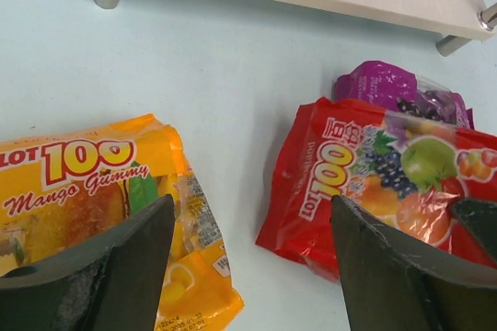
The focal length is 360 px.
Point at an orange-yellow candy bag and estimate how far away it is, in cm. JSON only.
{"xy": [40, 194], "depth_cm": 17.4}
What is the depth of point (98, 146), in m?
0.20
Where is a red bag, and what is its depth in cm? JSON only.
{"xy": [404, 166], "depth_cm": 24.8}
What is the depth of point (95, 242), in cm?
9.7
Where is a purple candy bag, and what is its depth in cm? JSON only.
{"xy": [377, 82], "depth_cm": 35.3}
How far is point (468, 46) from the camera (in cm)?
56.5
